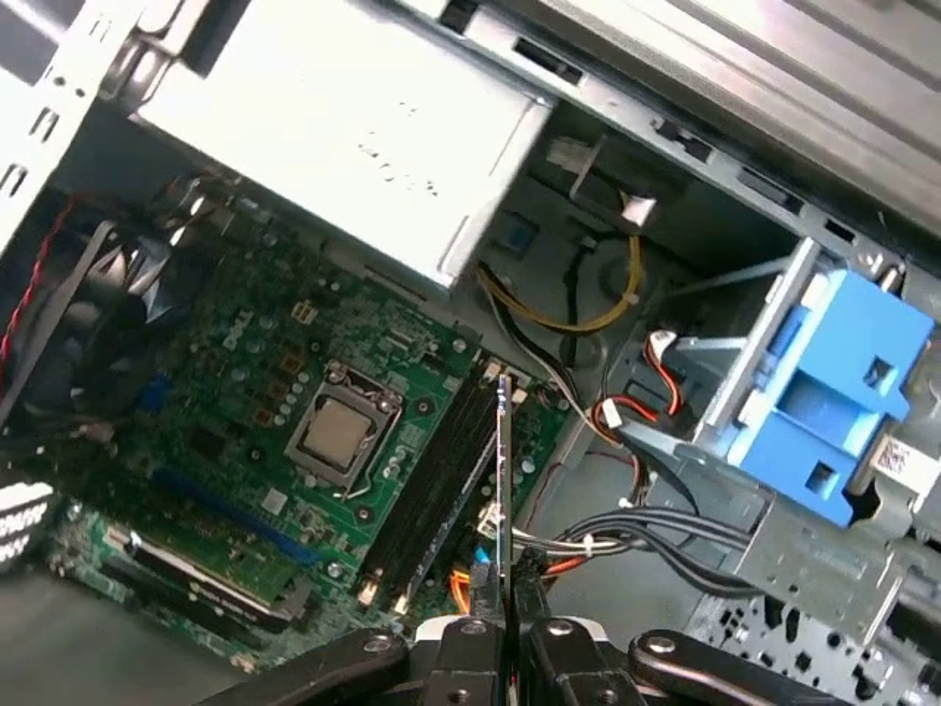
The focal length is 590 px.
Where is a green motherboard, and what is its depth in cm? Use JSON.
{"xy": [210, 481], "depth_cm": 35.2}
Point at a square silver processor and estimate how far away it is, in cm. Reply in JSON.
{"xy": [350, 415], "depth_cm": 34.9}
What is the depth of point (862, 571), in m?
0.214
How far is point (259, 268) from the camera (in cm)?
35.2
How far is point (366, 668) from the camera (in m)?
0.089
